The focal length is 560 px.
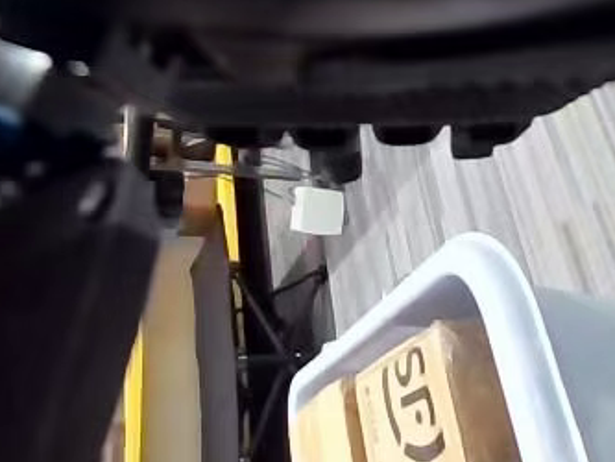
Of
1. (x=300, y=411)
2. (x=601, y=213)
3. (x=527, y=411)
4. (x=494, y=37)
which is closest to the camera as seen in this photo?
(x=494, y=37)

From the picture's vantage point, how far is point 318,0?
5.3cm

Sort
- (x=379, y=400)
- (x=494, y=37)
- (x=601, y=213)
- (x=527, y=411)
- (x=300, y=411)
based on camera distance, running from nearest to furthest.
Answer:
(x=494, y=37)
(x=527, y=411)
(x=379, y=400)
(x=300, y=411)
(x=601, y=213)

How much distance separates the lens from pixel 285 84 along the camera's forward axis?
64 millimetres

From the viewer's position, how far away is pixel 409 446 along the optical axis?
0.347 m

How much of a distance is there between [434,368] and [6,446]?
302mm

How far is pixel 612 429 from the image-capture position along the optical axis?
28.9 cm

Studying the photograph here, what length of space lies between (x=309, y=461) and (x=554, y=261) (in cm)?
64.8

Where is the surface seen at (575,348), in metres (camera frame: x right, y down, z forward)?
(0.144, 0.064, 0.298)

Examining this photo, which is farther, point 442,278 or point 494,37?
point 442,278

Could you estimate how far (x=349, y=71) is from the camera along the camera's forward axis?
2.45 inches

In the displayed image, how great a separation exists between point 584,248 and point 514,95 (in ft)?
2.976

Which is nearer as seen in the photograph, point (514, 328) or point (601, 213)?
point (514, 328)

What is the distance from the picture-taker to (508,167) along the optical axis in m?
1.035

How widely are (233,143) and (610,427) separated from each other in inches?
11.43

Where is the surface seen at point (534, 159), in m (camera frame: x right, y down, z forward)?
(0.398, -0.123, 0.980)

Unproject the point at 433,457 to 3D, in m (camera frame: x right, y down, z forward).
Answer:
(0.075, 0.136, 0.328)

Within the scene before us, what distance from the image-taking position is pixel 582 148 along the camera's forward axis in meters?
0.885

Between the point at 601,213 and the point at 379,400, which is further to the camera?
the point at 601,213

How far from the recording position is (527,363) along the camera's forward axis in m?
0.284

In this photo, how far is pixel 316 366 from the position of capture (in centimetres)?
45.2

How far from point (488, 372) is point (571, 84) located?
29.5 cm

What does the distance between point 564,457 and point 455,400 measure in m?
0.067
